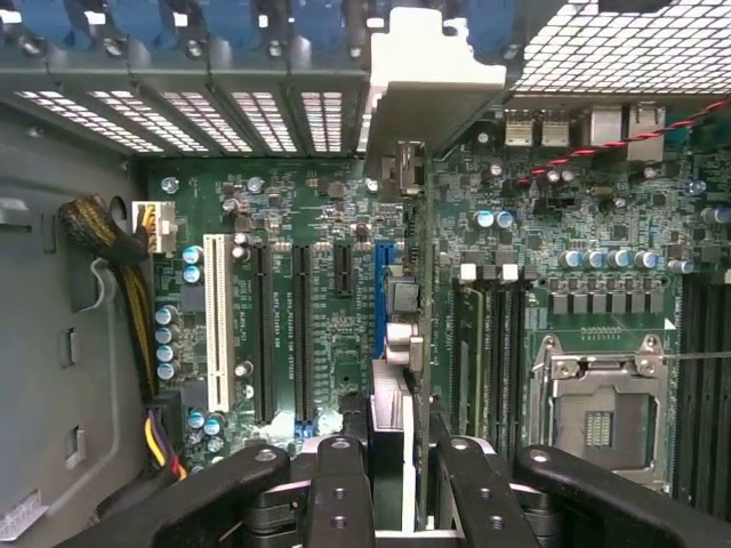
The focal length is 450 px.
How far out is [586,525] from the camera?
93 mm

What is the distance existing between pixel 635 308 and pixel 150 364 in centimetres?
24.5

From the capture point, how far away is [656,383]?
0.766ft

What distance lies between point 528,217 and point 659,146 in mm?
64

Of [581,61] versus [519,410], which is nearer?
[581,61]

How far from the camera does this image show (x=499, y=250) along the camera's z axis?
22.4 cm

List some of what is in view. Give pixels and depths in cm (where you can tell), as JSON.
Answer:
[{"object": "green motherboard", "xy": [308, 227], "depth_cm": 22.4}, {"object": "gpu", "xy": [394, 341]}]

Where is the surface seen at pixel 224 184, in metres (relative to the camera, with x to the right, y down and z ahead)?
(-0.069, -0.047, 0.220)

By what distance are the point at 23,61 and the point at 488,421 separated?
0.761 feet

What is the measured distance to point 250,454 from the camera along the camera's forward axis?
0.336ft

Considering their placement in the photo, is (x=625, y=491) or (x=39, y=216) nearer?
(x=625, y=491)

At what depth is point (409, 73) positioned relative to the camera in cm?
9.0

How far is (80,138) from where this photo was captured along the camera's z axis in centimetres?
17.1

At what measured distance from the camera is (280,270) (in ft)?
0.737

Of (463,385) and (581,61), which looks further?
(463,385)

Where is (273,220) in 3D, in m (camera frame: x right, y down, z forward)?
(-0.045, -0.029, 0.223)

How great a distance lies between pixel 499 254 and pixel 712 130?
0.123 metres

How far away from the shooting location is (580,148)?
0.694 feet
